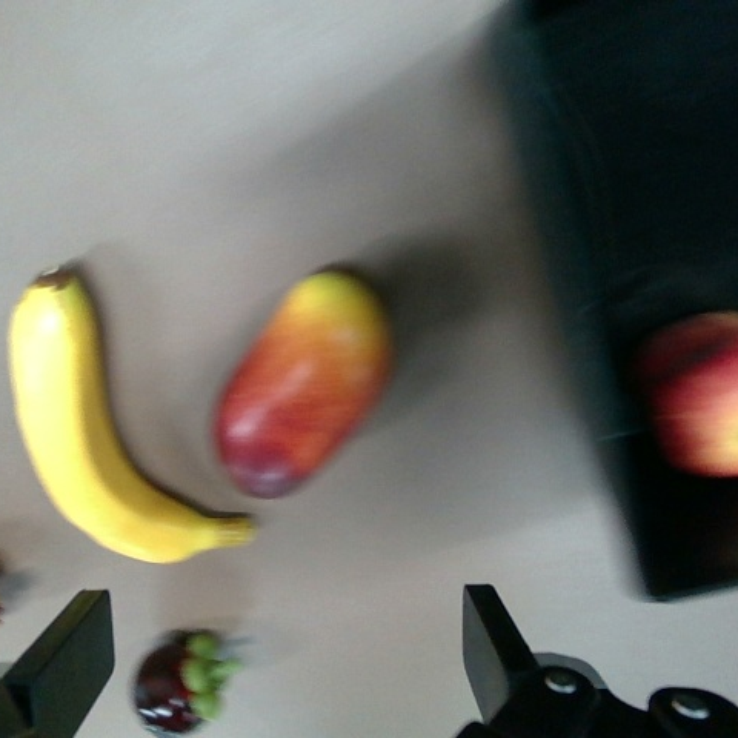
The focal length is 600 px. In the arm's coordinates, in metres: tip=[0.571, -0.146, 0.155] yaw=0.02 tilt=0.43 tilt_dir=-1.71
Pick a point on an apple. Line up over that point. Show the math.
Apple: at (734, 392)
Going straight down, the gripper lands at: (321, 395)
Error right in the image: about 0.169 m
Error up in the image: about 0.007 m
Image right, in the arm's axes = (cos(yaw), sin(yaw)) = (cos(0.02), sin(0.02)) = (1.000, 0.020)
Image up, in the arm's axes = (-sin(yaw), cos(yaw)) = (-0.020, 1.000)
Move = error right * image right + error up * image up = 0.169 * (1.000, 0.020) + 0.007 * (-0.020, 1.000) = (0.169, 0.010) m
Goal = tip + move = (0.571, -0.146) + (0.169, 0.010) = (0.740, -0.136) m
Distance to move = sqrt(0.169^2 + 0.010^2) = 0.169 m
Lined up before the move (within 0.02 m)? 0.169 >= 0.02, so no
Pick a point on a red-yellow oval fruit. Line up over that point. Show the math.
Red-yellow oval fruit: at (302, 386)
Going straight down, the gripper lands at: (321, 395)
Error right in the image: about -0.008 m
Error up in the image: about 0.003 m
Image right, in the arm's axes = (cos(yaw), sin(yaw)) = (cos(0.02), sin(0.02)) = (1.000, 0.020)
Image up, in the arm's axes = (-sin(yaw), cos(yaw)) = (-0.020, 1.000)
Move = error right * image right + error up * image up = -0.008 * (1.000, 0.020) + 0.003 * (-0.020, 1.000) = (-0.008, 0.003) m
Goal = tip + move = (0.571, -0.146) + (-0.008, 0.003) = (0.563, -0.143) m
Distance to move = sqrt((-0.008)^2 + 0.003^2) = 0.009 m
Lined up before the move (within 0.02 m)? 0.009 < 0.02, so yes
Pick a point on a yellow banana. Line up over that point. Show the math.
Yellow banana: at (86, 429)
Going straight down, the gripper lands at: (321, 395)
Error right in the image: about -0.126 m
Error up in the image: about -0.040 m
Image right, in the arm's axes = (cos(yaw), sin(yaw)) = (cos(0.02), sin(0.02)) = (1.000, 0.020)
Image up, in the arm's axes = (-sin(yaw), cos(yaw)) = (-0.020, 1.000)
Move = error right * image right + error up * image up = -0.126 * (1.000, 0.020) + (-0.040) * (-0.020, 1.000) = (-0.125, -0.043) m
Goal = tip + move = (0.571, -0.146) + (-0.125, -0.043) = (0.446, -0.189) m
Distance to move = sqrt((-0.125)^2 + (-0.043)^2) = 0.132 m
Lined up before the move (within 0.02 m)? 0.132 >= 0.02, so no
